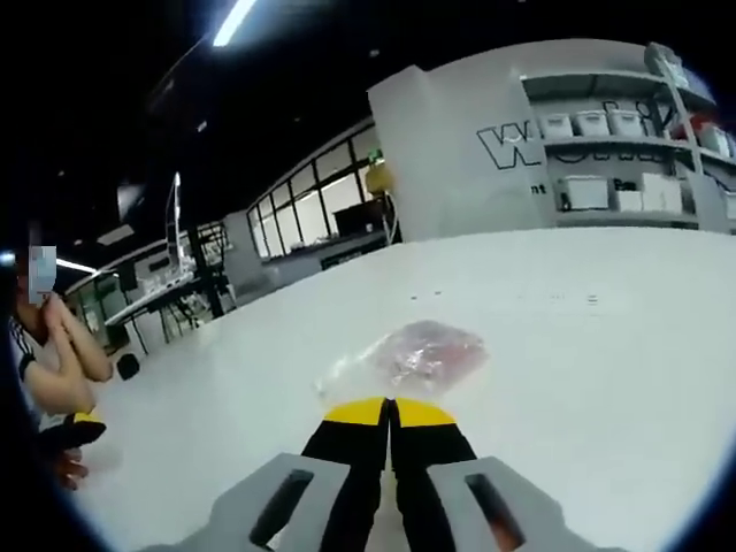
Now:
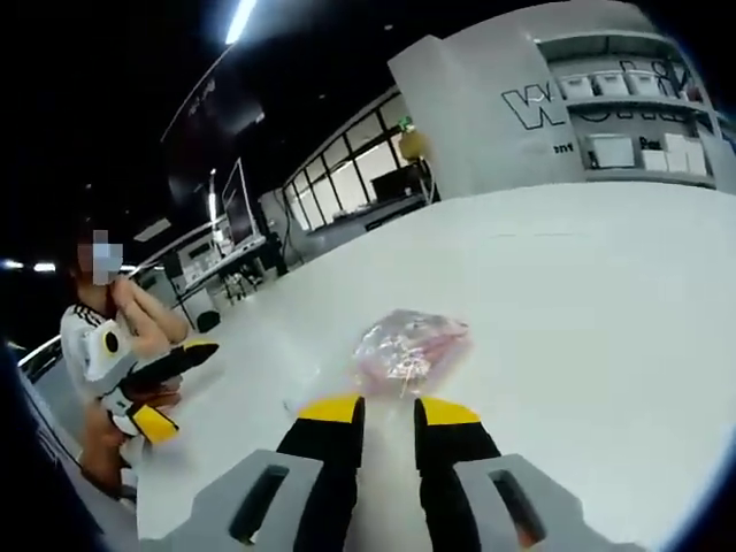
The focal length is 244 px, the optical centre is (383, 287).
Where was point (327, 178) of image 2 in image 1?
[291, 206]
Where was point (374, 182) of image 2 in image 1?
[336, 214]
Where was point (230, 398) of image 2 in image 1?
out of view
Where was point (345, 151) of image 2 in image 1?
[312, 179]
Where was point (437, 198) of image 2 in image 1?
[398, 236]
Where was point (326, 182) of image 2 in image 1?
[289, 210]
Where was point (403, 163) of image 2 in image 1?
[367, 198]
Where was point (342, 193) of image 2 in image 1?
[304, 223]
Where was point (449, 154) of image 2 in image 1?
[415, 191]
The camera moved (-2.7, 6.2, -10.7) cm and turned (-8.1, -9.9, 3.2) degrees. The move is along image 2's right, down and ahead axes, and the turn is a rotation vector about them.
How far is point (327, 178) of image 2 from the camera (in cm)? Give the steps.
Same point in image 1: (291, 206)
Lens distortion: too large to triangulate
Depth by eye ≈ 489.4 cm
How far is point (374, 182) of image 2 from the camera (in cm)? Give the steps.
Same point in image 1: (336, 214)
Lens distortion: too large to triangulate
Depth by eye ≈ 385.5 cm
